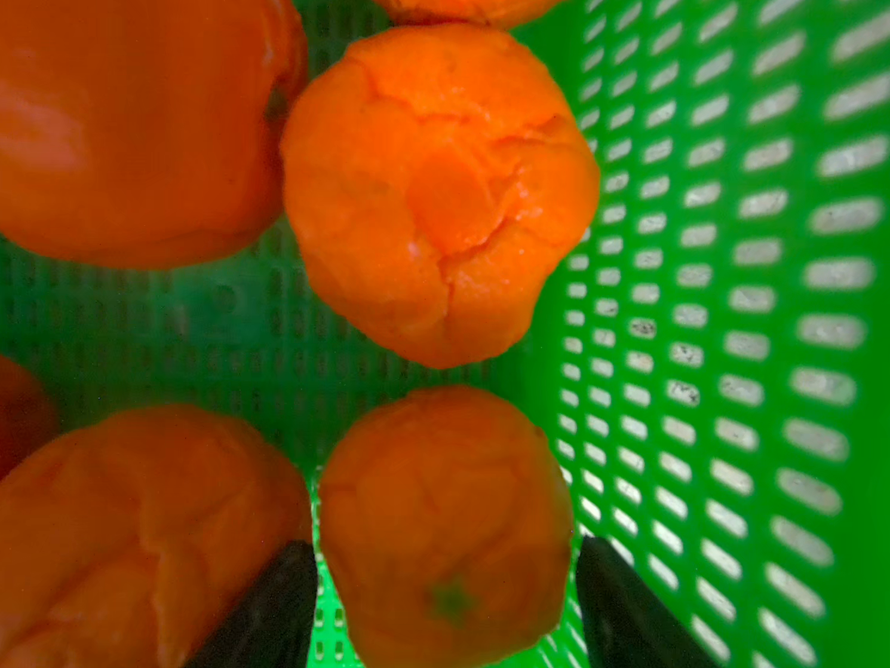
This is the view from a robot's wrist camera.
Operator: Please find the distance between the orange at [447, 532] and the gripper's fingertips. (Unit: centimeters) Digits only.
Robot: 1.4
